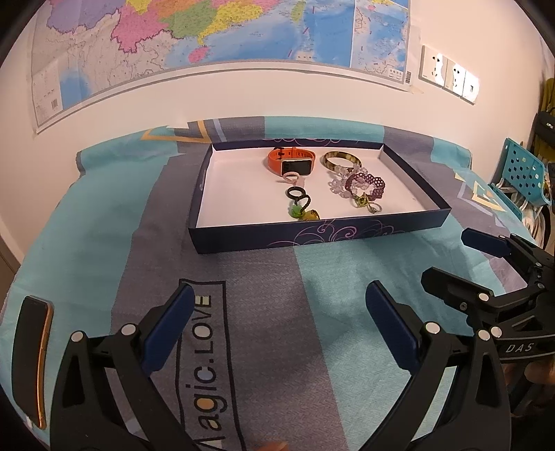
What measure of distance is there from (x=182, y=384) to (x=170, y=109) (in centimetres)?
41.4

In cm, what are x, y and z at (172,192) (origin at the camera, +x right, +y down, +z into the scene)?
(-13.8, -4.1, 24.8)

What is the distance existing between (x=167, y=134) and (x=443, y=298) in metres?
0.446

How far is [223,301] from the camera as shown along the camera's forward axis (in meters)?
0.152

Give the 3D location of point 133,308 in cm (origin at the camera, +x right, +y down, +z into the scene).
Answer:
(-12.0, 7.0, 13.4)

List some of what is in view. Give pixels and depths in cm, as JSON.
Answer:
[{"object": "navy box", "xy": [312, 233], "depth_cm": 18.6}, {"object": "orange watch", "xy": [290, 162], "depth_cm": 26.5}]

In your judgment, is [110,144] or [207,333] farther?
[110,144]

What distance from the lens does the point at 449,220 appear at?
0.233 m

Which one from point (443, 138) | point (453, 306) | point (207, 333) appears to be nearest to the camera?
point (453, 306)

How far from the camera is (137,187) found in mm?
260

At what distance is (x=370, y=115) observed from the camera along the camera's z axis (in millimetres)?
378

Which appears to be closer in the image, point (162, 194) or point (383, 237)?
point (383, 237)

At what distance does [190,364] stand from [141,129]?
1.378ft

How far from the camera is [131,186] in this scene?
0.867 ft

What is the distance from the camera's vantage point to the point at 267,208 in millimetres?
231

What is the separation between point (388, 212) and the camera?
237mm

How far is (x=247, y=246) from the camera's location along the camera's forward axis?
186mm

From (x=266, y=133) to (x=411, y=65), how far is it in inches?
14.18
